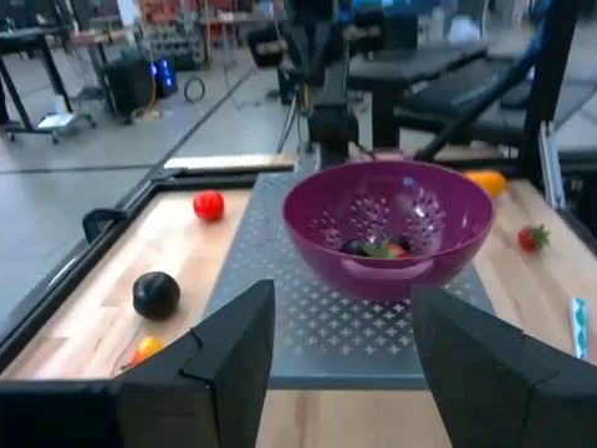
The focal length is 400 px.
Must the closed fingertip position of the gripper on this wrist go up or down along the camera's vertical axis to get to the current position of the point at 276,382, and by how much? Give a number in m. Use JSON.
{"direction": "down", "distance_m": 0.081}

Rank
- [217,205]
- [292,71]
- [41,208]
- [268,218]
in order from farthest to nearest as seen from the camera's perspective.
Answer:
1. [41,208]
2. [217,205]
3. [292,71]
4. [268,218]

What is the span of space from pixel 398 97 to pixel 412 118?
6.1cm

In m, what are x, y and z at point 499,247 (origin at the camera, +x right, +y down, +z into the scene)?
(0.289, 0.033, 0.570)

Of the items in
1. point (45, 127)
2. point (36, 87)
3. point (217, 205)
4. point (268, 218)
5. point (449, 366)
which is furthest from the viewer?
point (36, 87)

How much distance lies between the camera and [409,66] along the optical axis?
40.53 inches

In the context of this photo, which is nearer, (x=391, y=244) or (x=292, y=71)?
(x=391, y=244)

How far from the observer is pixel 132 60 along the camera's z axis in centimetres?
428.2

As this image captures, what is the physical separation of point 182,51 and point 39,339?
4951 millimetres

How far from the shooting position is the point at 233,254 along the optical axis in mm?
374

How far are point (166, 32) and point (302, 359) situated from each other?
5155 millimetres

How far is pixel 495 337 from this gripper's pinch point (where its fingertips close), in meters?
0.044

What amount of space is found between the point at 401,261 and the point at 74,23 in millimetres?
4832

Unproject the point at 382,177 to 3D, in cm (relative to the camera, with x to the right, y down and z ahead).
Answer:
(7.4, -4.1, 35.5)

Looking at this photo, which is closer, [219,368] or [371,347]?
[219,368]

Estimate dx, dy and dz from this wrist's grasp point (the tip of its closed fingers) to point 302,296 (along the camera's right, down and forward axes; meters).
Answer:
(-0.009, 0.037, 0.206)

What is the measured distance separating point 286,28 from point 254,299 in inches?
20.56

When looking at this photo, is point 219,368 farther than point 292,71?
No

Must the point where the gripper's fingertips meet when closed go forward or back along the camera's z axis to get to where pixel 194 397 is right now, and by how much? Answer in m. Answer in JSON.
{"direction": "back", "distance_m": 0.058}

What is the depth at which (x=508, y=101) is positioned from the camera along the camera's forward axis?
35.15 inches

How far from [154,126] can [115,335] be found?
399.3 cm

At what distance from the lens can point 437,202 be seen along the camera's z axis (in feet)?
1.084

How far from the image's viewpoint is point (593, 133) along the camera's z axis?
3.092m

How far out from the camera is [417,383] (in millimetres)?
243

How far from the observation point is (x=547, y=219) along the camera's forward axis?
618mm

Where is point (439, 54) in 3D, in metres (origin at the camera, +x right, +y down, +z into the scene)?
(0.397, -0.477, 1.123)

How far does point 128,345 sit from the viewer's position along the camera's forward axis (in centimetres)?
47.3
